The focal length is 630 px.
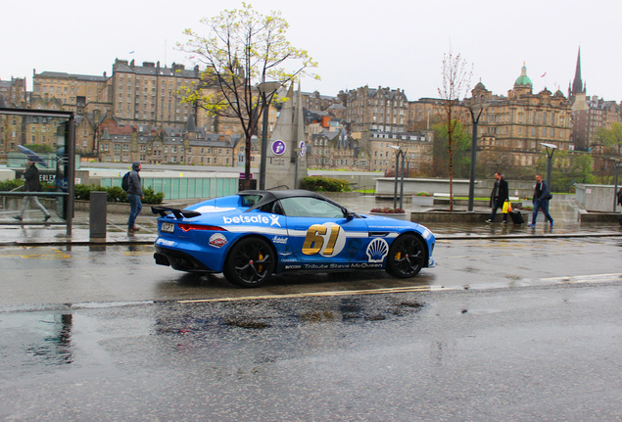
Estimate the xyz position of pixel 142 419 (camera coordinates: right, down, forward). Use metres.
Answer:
(-1.08, 1.34, 4.07)

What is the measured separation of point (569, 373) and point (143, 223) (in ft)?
49.3

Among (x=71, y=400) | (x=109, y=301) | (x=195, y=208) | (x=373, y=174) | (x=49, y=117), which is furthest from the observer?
(x=373, y=174)

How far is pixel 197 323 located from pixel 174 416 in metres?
2.53

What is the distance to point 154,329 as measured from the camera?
634cm

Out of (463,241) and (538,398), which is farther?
(463,241)

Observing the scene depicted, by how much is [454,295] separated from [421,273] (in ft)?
6.66

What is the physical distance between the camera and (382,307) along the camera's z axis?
780 centimetres

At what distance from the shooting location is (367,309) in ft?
25.1

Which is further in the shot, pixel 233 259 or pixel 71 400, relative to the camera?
pixel 233 259

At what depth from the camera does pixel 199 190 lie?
1490 inches

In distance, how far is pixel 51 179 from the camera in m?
14.7

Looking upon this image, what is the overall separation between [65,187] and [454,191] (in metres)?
40.2

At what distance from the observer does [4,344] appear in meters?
5.59

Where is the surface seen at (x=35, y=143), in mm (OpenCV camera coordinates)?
(-6475, -1590, 14923)

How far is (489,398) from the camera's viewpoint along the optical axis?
4690 mm

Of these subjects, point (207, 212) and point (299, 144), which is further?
point (299, 144)

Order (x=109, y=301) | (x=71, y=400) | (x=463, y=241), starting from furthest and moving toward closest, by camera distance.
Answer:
1. (x=463, y=241)
2. (x=109, y=301)
3. (x=71, y=400)

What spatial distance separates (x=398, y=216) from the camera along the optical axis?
21.3 metres

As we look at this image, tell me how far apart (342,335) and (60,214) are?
10501 millimetres

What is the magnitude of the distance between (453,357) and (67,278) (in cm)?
590

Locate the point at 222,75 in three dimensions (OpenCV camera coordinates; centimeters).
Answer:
(-468, -717, 3368)

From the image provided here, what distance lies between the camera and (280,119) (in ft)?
119
